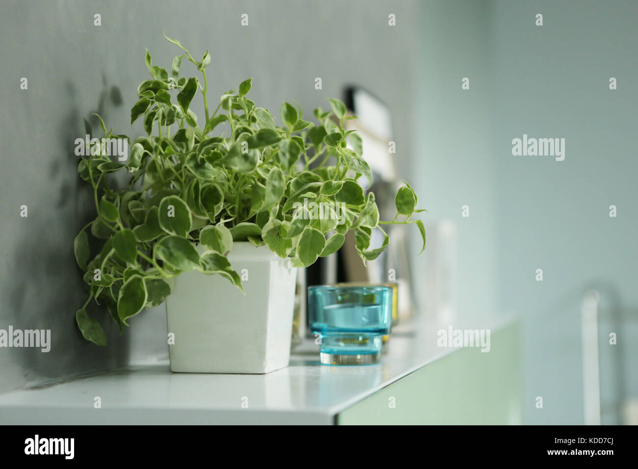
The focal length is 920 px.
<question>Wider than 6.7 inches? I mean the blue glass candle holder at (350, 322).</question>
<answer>nope</answer>
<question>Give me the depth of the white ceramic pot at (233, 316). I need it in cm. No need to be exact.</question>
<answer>86</answer>
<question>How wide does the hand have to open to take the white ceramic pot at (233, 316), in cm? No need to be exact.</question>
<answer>12</answer>
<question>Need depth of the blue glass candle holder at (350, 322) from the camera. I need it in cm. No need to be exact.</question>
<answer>94</answer>
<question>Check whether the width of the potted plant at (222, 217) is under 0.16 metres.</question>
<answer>nope</answer>
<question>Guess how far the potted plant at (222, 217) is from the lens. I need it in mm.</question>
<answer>874</answer>
